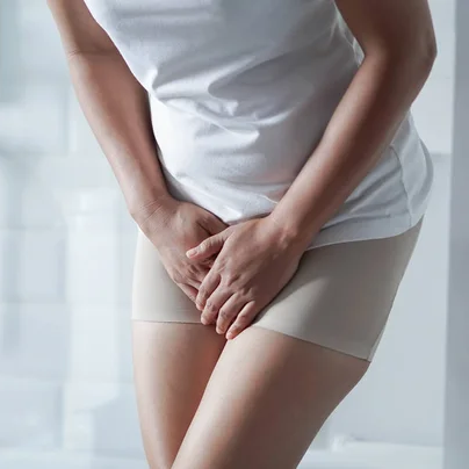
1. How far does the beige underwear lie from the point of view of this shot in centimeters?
Depth: 154 cm.
